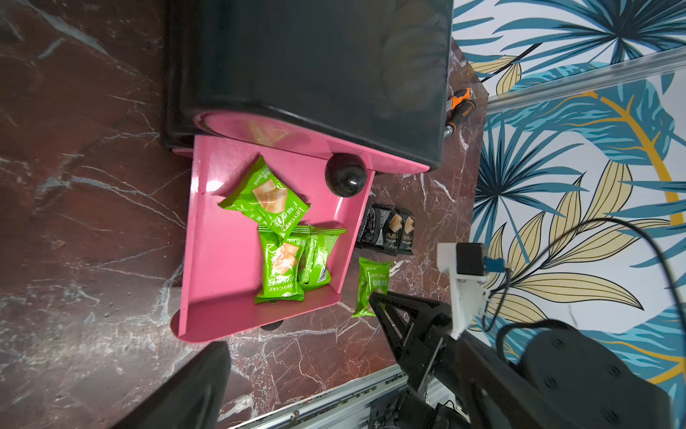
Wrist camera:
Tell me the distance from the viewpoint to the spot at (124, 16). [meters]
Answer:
0.201 m
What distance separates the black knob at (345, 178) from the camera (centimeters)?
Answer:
16.6 cm
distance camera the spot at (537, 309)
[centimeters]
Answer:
61.8 cm
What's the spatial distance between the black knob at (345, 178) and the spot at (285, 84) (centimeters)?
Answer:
7.3 cm
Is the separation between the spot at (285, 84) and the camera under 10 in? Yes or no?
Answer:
Yes
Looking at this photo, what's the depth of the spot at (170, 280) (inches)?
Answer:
9.3 in
